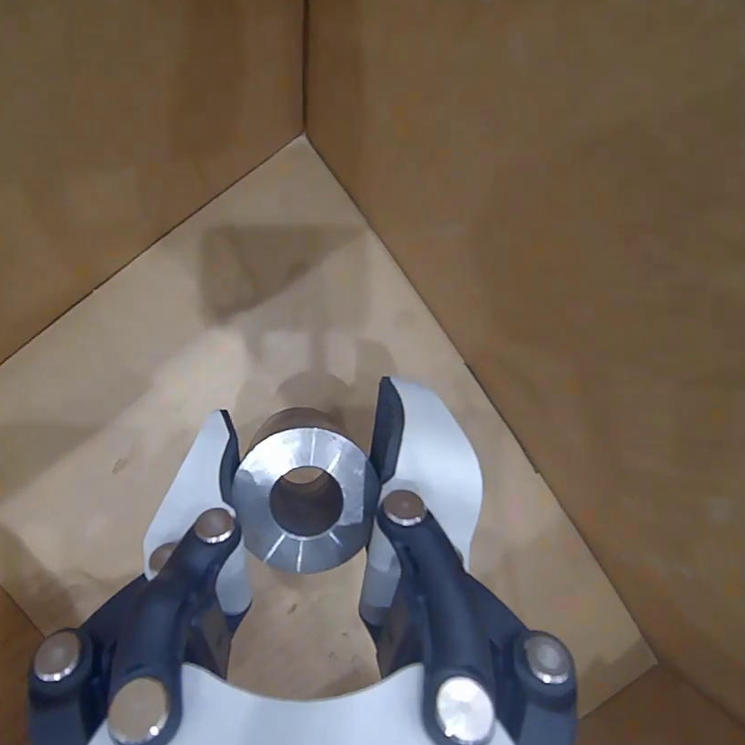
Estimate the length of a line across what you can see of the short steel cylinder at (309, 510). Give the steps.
Real span ~ 3.8 cm
Edges: (284, 430), (329, 569)
Apparent span = sqrt((329 - 284)**2 + (569 - 430)**2) = 146 px
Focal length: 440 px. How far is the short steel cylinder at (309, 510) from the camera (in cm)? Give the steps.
Depth = focal length * real span / apparent span = 440 * 3.8 / 146 = 11.5 cm
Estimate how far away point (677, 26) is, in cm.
4.4
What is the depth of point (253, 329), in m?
0.180
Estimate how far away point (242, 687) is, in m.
0.191
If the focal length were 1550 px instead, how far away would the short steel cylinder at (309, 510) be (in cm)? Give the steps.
Depth = focal length * real span / apparent span = 1550 * 3.8 / 146 = 40.3 cm
